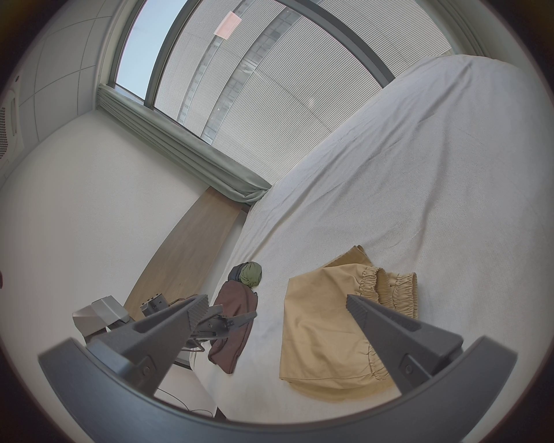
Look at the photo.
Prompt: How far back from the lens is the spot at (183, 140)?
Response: 1.087 meters.

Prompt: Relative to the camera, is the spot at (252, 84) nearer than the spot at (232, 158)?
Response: Yes.

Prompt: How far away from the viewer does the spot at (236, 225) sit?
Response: 1.432 meters.

